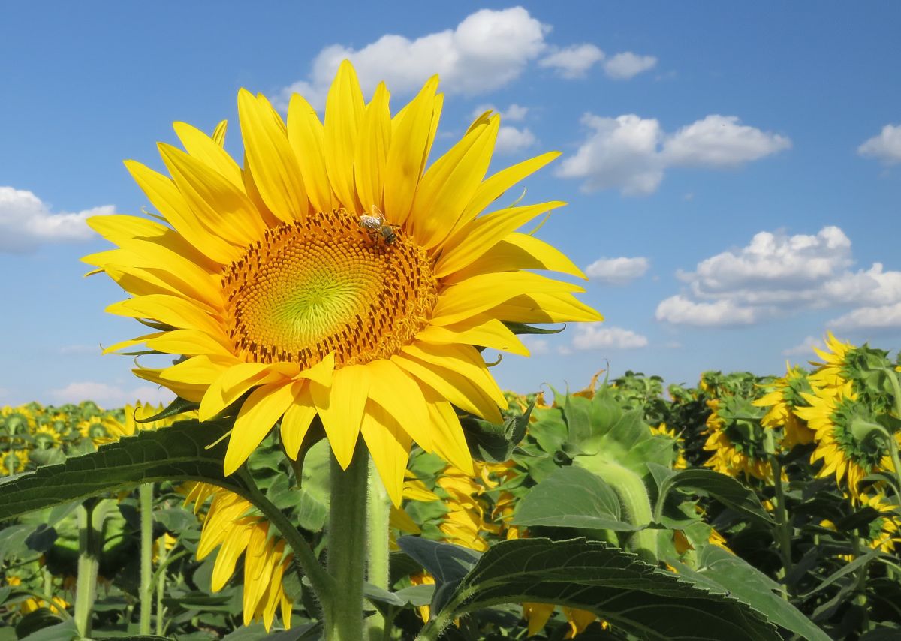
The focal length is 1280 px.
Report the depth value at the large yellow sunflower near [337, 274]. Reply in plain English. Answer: 450mm, roughly.
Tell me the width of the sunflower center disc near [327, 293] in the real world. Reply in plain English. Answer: 71mm or so.
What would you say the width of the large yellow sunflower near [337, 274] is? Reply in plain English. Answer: Looks like 173mm.
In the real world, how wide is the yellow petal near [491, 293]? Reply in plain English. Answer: Maybe 14mm.
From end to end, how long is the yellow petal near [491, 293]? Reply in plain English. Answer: 47mm end to end.
